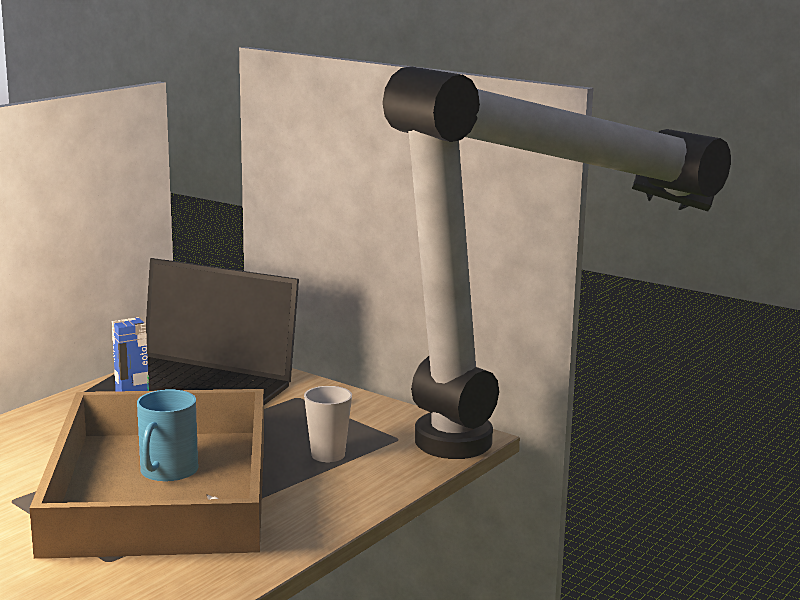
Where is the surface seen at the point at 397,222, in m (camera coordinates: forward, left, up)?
(2.321, 0.005, 0.142)

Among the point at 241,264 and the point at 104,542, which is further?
the point at 241,264

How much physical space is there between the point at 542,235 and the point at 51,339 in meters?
0.91

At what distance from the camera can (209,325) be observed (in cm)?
232.5

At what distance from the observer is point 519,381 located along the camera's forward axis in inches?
88.36

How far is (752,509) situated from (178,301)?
5.847 feet

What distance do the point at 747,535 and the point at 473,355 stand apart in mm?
1551

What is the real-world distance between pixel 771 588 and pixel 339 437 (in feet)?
4.86

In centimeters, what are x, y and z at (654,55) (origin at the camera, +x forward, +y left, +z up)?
(503.1, -100.7, 96.8)

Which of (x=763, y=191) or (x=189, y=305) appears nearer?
(x=189, y=305)

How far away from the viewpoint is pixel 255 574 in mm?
1667

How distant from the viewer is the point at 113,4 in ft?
21.41

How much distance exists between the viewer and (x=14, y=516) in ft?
5.93

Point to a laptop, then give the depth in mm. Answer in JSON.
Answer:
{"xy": [217, 329], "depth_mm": 2320}

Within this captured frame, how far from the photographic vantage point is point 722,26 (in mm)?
4855

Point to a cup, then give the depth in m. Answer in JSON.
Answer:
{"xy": [328, 421], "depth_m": 1.960}

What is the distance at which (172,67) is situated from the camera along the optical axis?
21.058 ft

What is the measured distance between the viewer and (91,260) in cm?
234.6

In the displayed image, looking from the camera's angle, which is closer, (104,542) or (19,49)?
(104,542)
